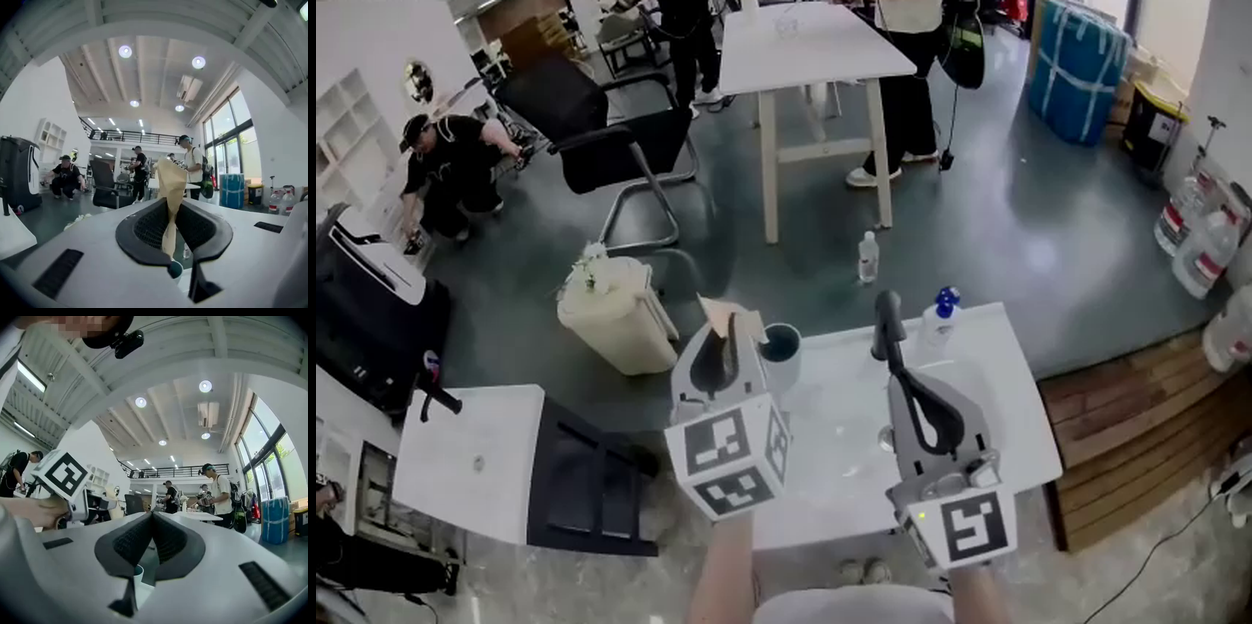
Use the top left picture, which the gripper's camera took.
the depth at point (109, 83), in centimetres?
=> 462.4 centimetres
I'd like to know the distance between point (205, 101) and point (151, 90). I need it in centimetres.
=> 329.1 centimetres
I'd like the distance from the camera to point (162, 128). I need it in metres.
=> 5.992 metres
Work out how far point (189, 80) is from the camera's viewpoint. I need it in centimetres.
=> 328.9 centimetres
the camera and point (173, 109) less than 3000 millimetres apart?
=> no
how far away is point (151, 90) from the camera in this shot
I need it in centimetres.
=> 503.7 centimetres
